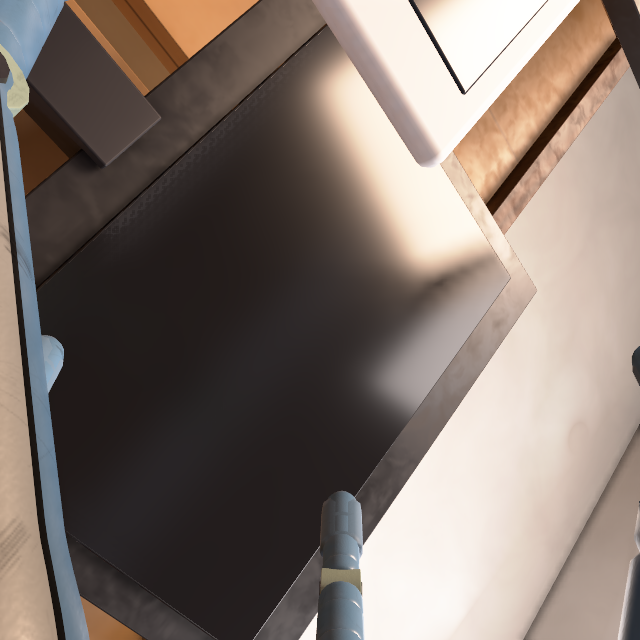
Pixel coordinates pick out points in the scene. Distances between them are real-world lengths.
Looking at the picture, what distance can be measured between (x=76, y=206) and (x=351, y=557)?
347 mm

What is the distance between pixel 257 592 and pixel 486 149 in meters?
0.71

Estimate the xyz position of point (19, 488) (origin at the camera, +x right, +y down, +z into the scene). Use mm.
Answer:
(-22, 12, 44)

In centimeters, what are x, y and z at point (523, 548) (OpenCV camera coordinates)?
(71.1, 79.8, 209.8)

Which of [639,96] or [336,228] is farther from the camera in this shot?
[639,96]

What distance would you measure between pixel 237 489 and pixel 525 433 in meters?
1.76

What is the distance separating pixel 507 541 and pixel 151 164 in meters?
1.97

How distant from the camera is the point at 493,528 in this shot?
2.01 metres

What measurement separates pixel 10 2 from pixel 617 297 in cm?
254.9

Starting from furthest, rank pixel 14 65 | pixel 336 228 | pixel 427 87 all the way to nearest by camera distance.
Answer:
pixel 336 228, pixel 427 87, pixel 14 65

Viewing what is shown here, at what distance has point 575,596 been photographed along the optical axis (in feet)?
6.96

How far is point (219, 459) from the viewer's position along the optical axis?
504 mm

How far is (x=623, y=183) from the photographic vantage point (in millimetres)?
2314

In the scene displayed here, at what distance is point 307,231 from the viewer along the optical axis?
21.21 inches

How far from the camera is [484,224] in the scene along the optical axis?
26.42 inches

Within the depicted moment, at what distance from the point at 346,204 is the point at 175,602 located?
373mm

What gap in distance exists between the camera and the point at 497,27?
255mm

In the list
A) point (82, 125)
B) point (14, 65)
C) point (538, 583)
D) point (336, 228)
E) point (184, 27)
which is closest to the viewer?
point (14, 65)

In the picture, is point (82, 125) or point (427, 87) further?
point (82, 125)

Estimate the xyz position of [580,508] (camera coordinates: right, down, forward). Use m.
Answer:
(0.984, 0.712, 2.269)

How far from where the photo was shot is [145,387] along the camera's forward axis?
1.531ft

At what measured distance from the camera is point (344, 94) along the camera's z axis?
0.55m
